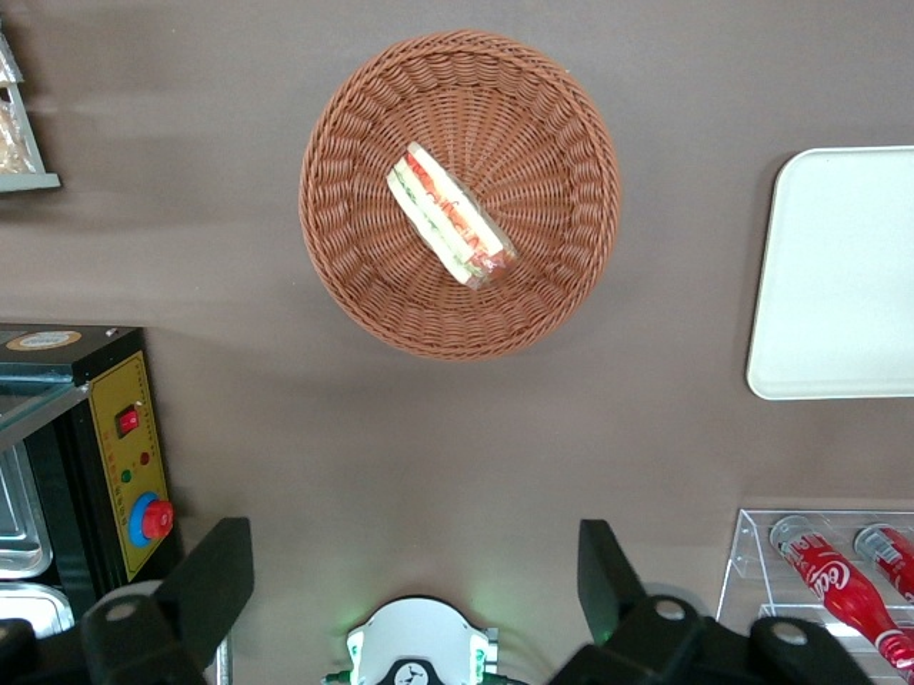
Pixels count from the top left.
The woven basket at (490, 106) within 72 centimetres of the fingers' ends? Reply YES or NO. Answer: YES
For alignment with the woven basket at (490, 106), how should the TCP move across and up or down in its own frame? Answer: 4.2 centimetres to the right / 21.7 centimetres up
